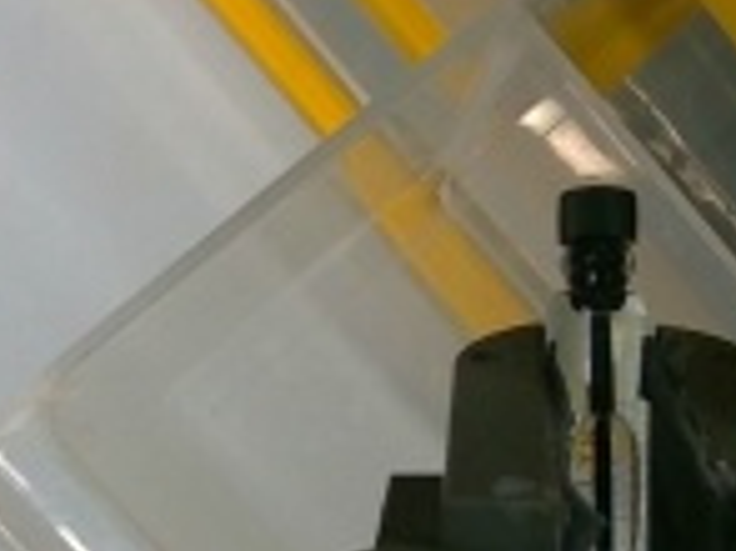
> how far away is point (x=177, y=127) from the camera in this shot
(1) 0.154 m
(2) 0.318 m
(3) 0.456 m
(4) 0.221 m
2
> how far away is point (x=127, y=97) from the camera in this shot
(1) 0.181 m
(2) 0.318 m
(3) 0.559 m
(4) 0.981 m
2
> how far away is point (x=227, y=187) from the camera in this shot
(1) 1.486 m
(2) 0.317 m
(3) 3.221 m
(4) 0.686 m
2
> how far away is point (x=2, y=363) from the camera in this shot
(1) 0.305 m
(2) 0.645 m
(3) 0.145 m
1
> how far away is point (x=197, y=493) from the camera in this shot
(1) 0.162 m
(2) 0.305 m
2
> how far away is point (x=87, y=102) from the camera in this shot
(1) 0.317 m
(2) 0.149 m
1
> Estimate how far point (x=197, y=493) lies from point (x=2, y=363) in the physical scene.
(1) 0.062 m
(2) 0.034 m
1
